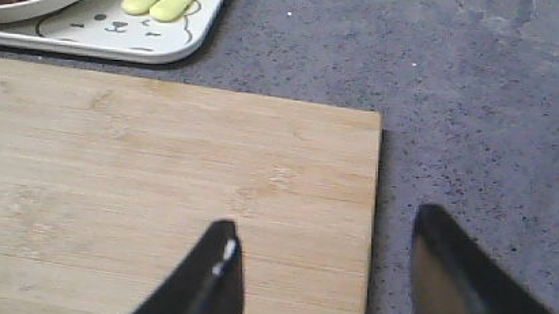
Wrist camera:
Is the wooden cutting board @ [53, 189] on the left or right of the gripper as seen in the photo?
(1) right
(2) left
(2)
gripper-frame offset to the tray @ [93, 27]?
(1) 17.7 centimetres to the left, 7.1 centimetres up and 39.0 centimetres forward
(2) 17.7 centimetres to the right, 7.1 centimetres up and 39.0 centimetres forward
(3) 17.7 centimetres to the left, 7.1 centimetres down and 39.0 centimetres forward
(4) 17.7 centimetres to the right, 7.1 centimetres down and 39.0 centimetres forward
(3)
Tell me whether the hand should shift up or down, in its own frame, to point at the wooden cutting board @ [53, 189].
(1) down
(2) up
(1)
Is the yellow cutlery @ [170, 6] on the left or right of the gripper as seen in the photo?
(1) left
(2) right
(1)
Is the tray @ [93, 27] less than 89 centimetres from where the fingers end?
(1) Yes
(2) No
(1)
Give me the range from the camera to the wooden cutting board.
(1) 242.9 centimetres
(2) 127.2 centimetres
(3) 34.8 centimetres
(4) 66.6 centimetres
(3)
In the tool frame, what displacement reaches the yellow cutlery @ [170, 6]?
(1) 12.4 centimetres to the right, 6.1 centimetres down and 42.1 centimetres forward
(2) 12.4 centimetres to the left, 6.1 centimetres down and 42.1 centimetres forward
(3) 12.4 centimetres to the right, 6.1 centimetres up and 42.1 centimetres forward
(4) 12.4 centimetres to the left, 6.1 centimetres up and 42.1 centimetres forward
(2)
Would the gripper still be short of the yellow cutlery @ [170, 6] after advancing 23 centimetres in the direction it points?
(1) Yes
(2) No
(1)
